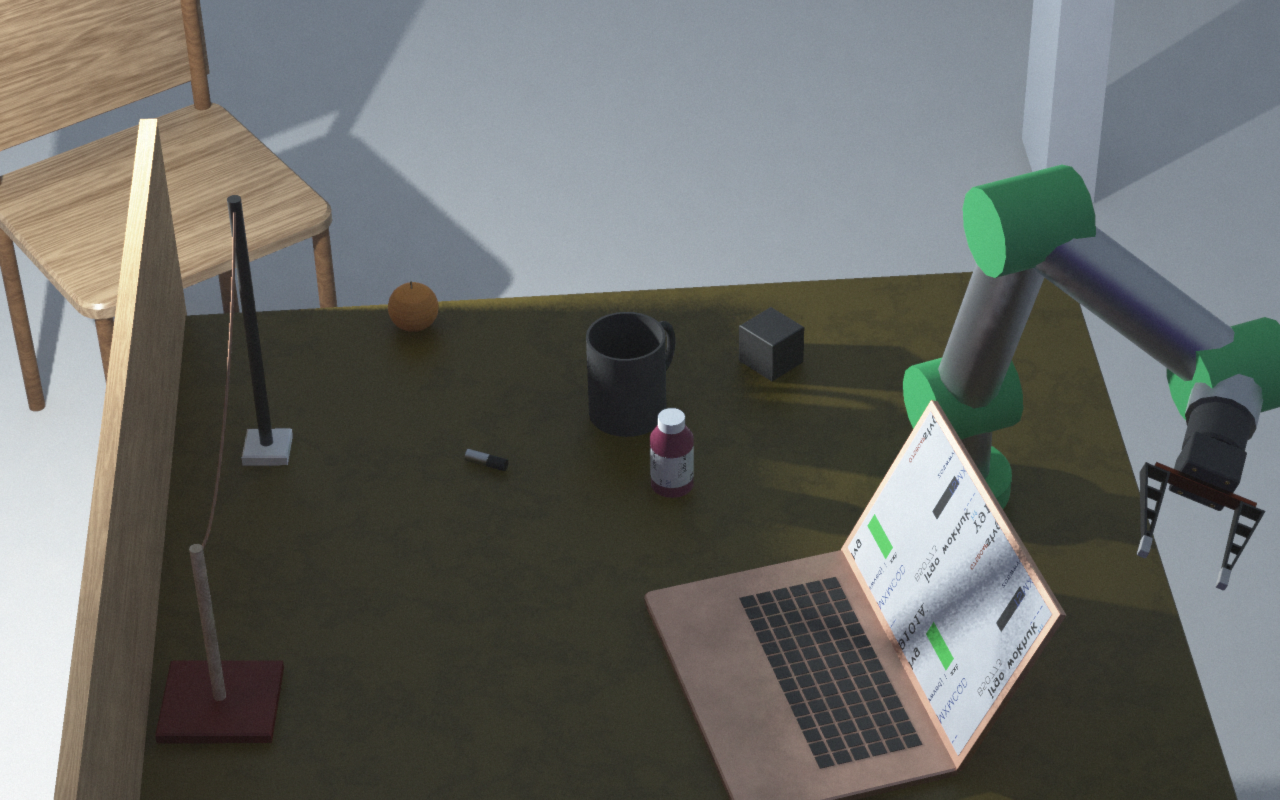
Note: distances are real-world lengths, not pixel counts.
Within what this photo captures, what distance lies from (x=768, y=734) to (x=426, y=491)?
1.802ft

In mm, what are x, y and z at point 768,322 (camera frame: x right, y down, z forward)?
(154, -93, 3303)

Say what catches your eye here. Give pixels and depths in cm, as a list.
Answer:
- laptop (866, 639): 294.2 cm
- battery (486, 459): 318.3 cm

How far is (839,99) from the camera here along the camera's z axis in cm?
540.7

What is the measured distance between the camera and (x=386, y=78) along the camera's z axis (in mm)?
5494

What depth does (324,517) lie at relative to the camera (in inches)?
123.17

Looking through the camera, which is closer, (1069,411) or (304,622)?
(304,622)

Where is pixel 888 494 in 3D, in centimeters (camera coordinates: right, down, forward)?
(26.9, 10.2, 299.3)

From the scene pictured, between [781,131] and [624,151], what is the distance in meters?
0.308

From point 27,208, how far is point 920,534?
6.460 feet

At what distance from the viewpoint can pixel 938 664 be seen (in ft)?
9.372

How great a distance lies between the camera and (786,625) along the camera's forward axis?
2963 mm

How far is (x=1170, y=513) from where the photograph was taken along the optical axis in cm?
445.2

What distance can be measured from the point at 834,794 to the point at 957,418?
1.534 feet

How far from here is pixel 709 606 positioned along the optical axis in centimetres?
298.7

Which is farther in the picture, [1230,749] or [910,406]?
[1230,749]

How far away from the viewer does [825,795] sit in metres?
2.772
